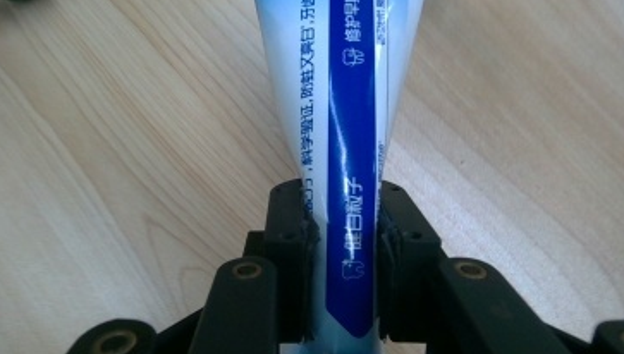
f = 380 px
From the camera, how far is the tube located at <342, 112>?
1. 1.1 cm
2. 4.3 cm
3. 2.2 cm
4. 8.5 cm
4
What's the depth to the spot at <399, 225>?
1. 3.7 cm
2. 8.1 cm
2
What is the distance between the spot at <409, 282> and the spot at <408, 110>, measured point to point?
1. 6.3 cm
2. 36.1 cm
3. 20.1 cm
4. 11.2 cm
4
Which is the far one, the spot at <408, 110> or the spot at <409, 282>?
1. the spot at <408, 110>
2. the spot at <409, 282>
1
